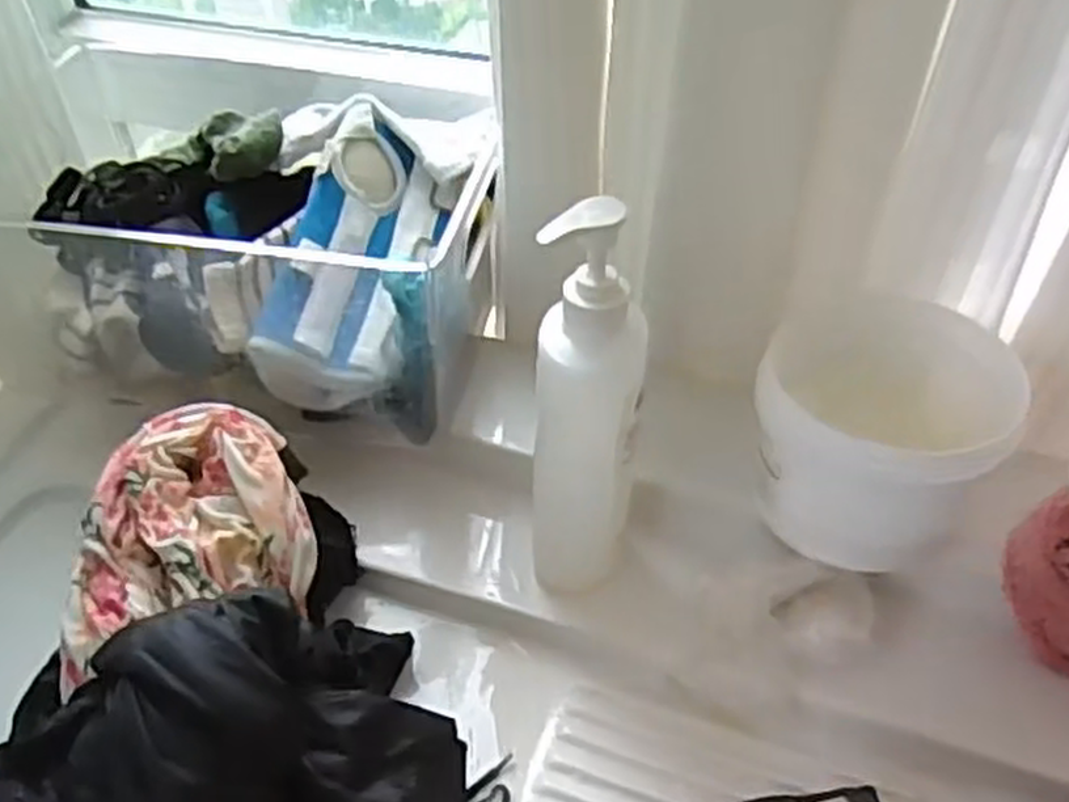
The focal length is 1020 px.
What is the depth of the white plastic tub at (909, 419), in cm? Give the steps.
Edge pixels: (892, 296), (892, 573)
True span ~ 15.3 cm
Span in pixels = 573 - 296 = 277 px
Distance from the camera = focal length * true span / span in pixels = 1020 * 15.3 / 277 = 56.3 cm
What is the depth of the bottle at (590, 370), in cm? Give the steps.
Edge pixels: (593, 197), (583, 593)
True span ~ 20.5 cm
Span in pixels = sqrt((593 - 583)**2 + (593 - 197)**2) = 396 px
Distance from the camera = focal length * true span / span in pixels = 1020 * 20.5 / 396 = 52.8 cm
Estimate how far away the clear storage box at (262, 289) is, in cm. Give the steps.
Edge pixels: (29, 231), (493, 231)
True span ~ 30.4 cm
Span in pixels = 493 - 29 = 464 px
Distance from the camera = focal length * true span / span in pixels = 1020 * 30.4 / 464 = 66.8 cm
